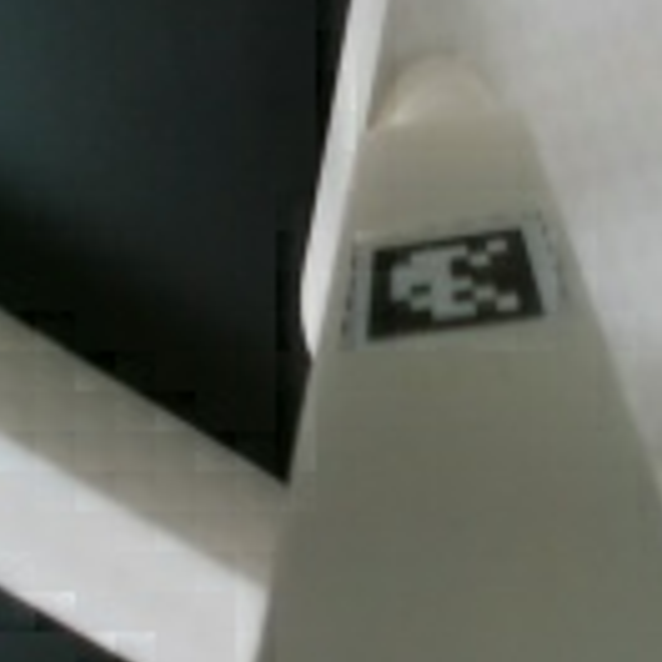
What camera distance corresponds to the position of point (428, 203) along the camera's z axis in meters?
0.12

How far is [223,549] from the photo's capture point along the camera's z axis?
17.7cm

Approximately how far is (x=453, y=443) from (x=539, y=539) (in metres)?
0.01

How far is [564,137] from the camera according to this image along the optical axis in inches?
6.81

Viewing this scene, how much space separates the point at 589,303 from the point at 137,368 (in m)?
0.13

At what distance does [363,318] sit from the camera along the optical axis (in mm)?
93

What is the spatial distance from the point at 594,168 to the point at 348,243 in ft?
0.28

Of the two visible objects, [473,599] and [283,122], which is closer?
[473,599]

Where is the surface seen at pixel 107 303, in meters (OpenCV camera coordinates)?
(-0.052, -0.004, 0.194)

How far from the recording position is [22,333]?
0.631 feet

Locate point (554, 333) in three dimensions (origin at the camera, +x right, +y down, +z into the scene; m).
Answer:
(0.024, 0.000, 0.083)

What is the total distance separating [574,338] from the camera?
81 millimetres

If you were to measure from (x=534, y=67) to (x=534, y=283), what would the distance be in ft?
0.28

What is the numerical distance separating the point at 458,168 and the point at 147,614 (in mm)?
92

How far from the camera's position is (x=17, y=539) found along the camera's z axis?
17.6 centimetres

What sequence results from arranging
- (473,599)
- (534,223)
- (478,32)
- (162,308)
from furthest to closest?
(162,308)
(478,32)
(534,223)
(473,599)

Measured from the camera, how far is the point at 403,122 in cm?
15.3

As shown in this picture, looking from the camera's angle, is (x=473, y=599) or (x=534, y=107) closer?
(x=473, y=599)

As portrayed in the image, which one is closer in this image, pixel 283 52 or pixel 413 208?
pixel 413 208

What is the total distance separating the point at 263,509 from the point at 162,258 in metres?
0.04

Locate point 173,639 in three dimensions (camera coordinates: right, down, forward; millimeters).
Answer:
(-34, 38, 178)

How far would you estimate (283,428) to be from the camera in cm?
19.7

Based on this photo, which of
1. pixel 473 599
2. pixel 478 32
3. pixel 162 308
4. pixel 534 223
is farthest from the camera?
pixel 162 308
